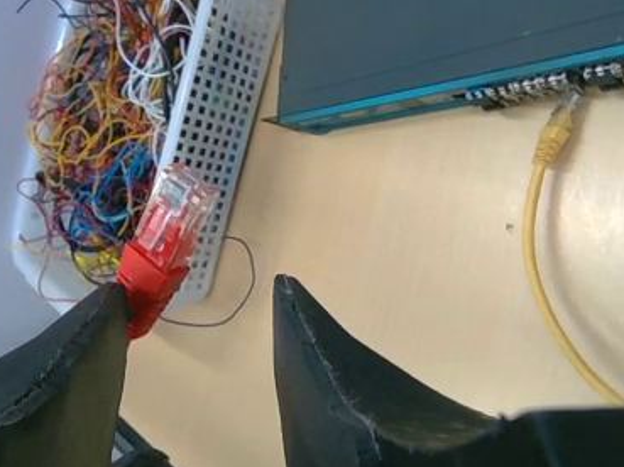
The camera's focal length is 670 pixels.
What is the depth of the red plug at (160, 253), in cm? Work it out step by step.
True span ≈ 1.4 cm
Endpoints: (133, 241), (190, 267)
Span in the image = sqrt((190 - 133)^2 + (267 - 241)^2) = 63 px
Depth = focal length * true span / span in the image = 670 * 1.4 / 63 = 14.9 cm
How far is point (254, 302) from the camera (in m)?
0.55
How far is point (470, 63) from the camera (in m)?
0.38
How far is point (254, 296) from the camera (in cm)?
55.2
